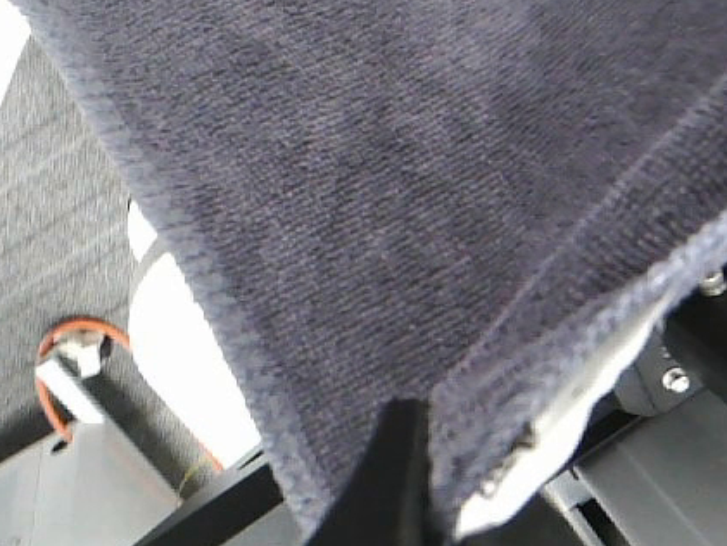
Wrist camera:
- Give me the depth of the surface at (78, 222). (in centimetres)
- approx. 103.8 centimetres
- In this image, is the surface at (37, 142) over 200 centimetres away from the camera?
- no
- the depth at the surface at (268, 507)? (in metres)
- approx. 0.332 metres
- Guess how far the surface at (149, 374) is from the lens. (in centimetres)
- approx. 53.2 centimetres
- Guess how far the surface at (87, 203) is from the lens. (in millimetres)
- approx. 1031 millimetres
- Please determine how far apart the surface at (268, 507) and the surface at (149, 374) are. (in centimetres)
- approx. 22.3 centimetres
